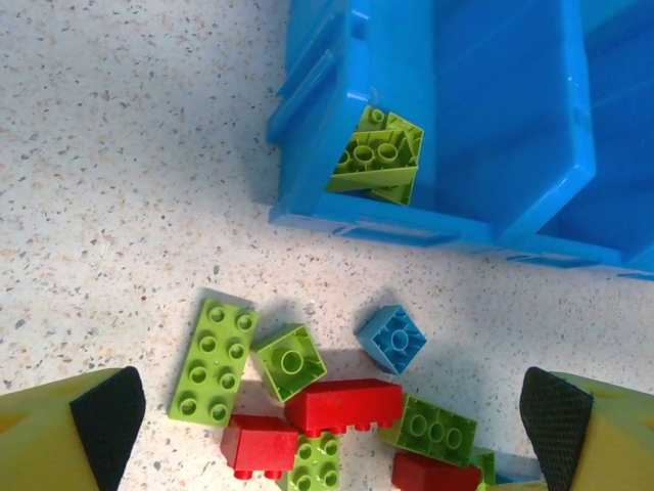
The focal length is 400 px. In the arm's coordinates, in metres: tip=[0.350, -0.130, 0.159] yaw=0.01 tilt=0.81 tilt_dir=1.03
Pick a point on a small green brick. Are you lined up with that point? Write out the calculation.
Small green brick: pixel (287, 353)
Going straight down, the gripper lands at: (210, 353)
Gap right in the image ≈ 0.040 m
Gap up in the image ≈ 0.000 m
Image right, in the arm's axes = (cos(yaw), sin(yaw)) = (cos(0.01), sin(0.01)) = (1.000, 0.010)
Image up, in the arm's axes = (-sin(yaw), cos(yaw)) = (-0.010, 1.000)
Move = gap right × image right + gap up × image up = 0.040 × (1.000, 0.010) + 0.000 × (-0.010, 1.000) = (0.040, 0.000) m
New position = tip + move = (0.350, -0.130) + (0.040, 0.000) = (0.390, -0.130) m
Distance to move = √(0.040² + 0.000²) = 0.040 m
Lined up (within 0.02 m)? 0.040 ≥ 0.02, so no
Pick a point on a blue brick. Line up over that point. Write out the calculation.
Blue brick: pixel (391, 338)
Going straight down, the gripper lands at: (210, 353)
Gap right in the image ≈ 0.110 m
Gap up in the image ≈ 0.007 m
Image right, in the arm's axes = (cos(yaw), sin(yaw)) = (cos(0.01), sin(0.01)) = (1.000, 0.010)
Image up, in the arm's axes = (-sin(yaw), cos(yaw)) = (-0.010, 1.000)
Move = gap right × image right + gap up × image up = 0.110 × (1.000, 0.010) + 0.007 × (-0.010, 1.000) = (0.110, 0.008) m
New position = tip + move = (0.350, -0.130) + (0.110, 0.008) = (0.460, -0.122) m
Distance to move = √(0.110² + 0.008²) = 0.110 m
Lined up before moving (within 0.02 m)? 0.110 ≥ 0.02, so no
